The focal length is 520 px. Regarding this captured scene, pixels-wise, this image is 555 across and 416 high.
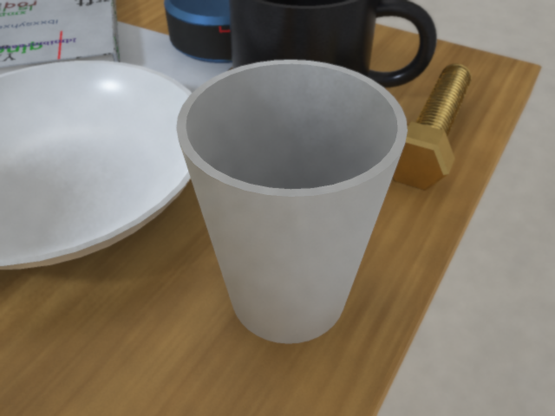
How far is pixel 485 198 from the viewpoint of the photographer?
1555 mm

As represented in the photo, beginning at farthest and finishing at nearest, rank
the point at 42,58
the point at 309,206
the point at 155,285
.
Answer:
1. the point at 42,58
2. the point at 155,285
3. the point at 309,206

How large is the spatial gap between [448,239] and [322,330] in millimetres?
86

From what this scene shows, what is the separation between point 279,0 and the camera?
0.341m

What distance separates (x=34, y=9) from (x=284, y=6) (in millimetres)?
240

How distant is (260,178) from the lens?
21.9 cm

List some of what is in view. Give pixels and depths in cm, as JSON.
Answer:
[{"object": "cup", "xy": [290, 146], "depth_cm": 21.2}, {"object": "bolt", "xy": [430, 143], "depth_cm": 26.1}]

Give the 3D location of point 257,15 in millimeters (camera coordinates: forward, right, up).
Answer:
(273, -11, 102)

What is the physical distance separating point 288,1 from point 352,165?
7.37 inches

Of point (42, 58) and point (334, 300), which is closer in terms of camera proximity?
point (334, 300)

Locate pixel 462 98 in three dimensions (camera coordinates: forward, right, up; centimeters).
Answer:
(31.4, 11.2, 6.7)

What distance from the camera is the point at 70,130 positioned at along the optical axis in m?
0.310

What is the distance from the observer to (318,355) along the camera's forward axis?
212 mm

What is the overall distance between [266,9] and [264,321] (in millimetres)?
161

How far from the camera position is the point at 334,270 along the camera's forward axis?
0.583 feet

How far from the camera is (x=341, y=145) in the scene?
20.3cm

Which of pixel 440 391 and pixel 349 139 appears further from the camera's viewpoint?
pixel 440 391

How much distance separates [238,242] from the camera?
0.166 metres
